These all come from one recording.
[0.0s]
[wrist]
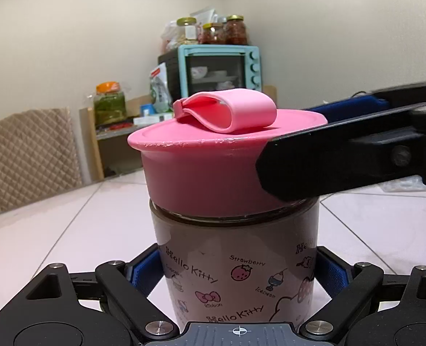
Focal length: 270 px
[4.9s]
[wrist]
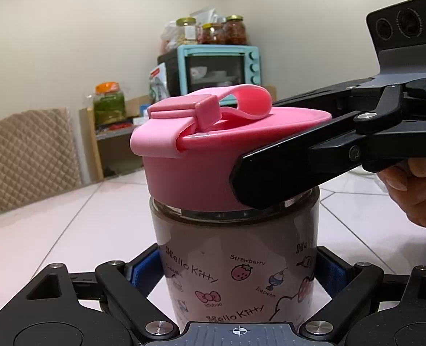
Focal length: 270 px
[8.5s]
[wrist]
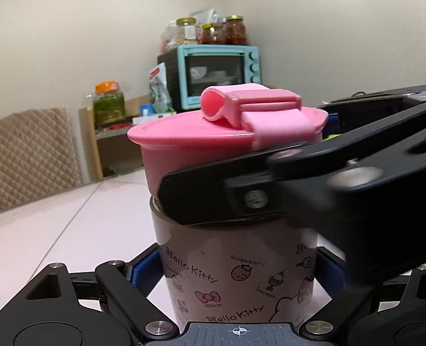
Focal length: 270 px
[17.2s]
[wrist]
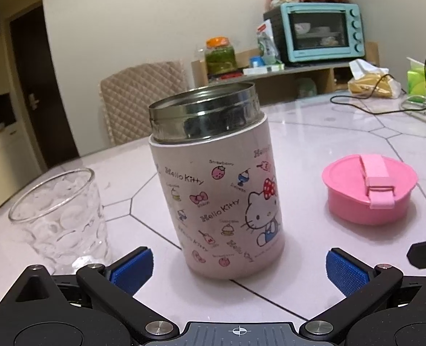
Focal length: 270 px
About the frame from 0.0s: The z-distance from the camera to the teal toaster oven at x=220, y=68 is 119.6 cm.
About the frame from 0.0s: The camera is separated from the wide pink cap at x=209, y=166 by 8.3 cm.
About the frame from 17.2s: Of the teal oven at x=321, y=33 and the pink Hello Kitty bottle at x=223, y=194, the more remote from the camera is the teal oven.
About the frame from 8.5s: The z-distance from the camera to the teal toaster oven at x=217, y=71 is 120.2 cm.
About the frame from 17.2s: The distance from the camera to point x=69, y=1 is 107.1 cm.
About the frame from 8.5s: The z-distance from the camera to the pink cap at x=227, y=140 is 8.9 cm.
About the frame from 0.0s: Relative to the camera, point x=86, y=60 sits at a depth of 108.4 cm.
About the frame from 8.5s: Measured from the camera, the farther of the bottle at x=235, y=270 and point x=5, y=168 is point x=5, y=168.
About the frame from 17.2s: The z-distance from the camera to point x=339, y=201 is 21.1 cm.
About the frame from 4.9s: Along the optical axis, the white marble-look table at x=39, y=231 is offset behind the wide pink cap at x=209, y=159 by 24.6 cm.
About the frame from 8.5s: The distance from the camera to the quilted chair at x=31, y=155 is 91.9 cm.
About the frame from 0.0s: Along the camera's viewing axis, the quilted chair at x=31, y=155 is 92.7 cm out.
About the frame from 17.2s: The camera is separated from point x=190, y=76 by 129.5 cm.
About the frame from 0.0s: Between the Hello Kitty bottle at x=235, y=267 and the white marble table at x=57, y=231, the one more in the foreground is the Hello Kitty bottle.
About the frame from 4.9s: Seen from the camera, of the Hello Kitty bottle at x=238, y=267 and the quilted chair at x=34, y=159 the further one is the quilted chair.
